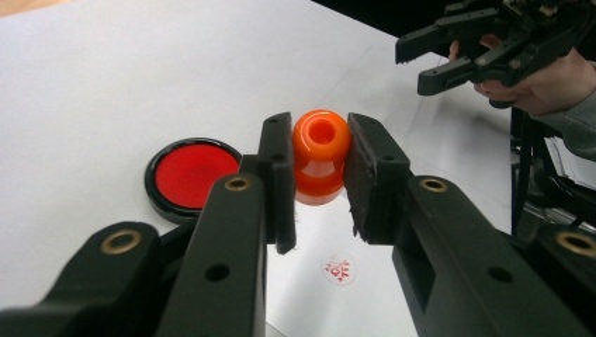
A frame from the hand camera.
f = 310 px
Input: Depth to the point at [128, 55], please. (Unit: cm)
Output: I'd say 29.2 cm.
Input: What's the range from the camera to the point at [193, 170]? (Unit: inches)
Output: Estimated at 8.2 in.
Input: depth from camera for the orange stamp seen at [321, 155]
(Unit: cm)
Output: About 10.1 cm from the camera.
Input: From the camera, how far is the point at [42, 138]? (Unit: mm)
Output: Maybe 211 mm.
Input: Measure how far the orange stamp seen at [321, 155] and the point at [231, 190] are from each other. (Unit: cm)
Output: I'd say 3.7 cm.
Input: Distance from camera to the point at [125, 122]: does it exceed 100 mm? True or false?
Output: true
